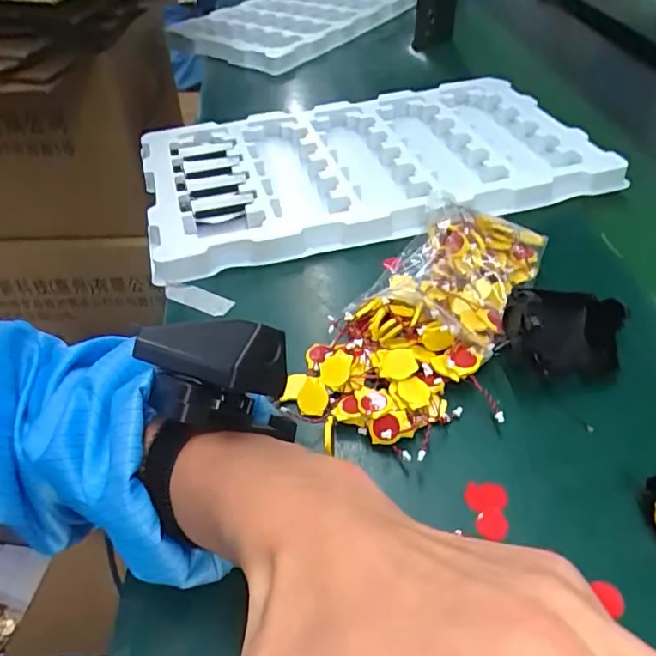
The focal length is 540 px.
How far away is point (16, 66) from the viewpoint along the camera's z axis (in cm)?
56.6

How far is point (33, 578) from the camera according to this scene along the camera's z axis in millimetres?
812

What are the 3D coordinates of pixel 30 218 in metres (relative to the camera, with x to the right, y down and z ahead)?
(-0.444, -0.163, 0.810)

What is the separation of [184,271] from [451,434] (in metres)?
0.239

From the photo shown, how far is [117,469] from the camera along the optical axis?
0.219 meters

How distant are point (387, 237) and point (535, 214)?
0.448ft

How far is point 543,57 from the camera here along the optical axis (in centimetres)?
103.0

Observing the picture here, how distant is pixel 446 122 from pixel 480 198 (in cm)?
14.9

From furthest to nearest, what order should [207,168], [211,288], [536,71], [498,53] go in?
[536,71], [498,53], [207,168], [211,288]

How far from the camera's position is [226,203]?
0.487 metres

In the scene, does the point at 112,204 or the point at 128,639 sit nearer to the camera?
the point at 128,639

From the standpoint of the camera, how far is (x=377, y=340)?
1.183ft

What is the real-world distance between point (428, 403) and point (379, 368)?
0.037 m

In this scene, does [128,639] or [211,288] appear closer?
[128,639]

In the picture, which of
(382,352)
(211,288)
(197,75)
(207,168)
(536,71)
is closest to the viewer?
(382,352)

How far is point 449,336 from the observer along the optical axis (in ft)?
1.164

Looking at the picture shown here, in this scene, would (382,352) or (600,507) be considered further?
(382,352)

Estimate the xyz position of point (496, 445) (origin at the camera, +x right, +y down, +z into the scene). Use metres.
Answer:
(0.098, 0.068, 0.313)

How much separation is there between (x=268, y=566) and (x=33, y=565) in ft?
2.761

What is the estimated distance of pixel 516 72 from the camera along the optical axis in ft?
3.320

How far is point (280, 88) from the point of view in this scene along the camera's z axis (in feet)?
2.514

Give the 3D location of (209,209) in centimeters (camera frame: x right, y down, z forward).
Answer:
(-10.5, -10.4, 47.9)

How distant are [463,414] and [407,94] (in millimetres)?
424
